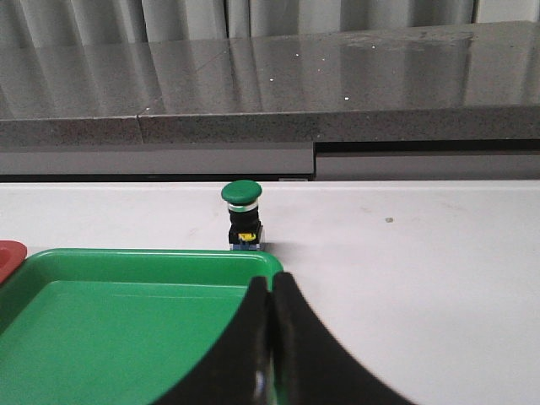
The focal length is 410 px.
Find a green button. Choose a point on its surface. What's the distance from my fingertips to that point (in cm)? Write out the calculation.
Where the fingertips would meet: pixel (277, 306), depth ≈ 11.7 cm
Green button: pixel (240, 191), depth ≈ 38.3 cm
Forward = object depth − fingertip depth = 38.3 − 11.7 = 26.6 cm
Right of the fingertips ≈ -2.7 cm
Down from the fingertips ≈ -3.3 cm
Total distance = √(forward² + right² + down²) = √(26.6² + (-2.7)² + (-3.3)²) = 26.9 cm
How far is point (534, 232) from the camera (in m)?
0.426
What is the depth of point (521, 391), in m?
0.276
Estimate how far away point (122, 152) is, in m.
0.576
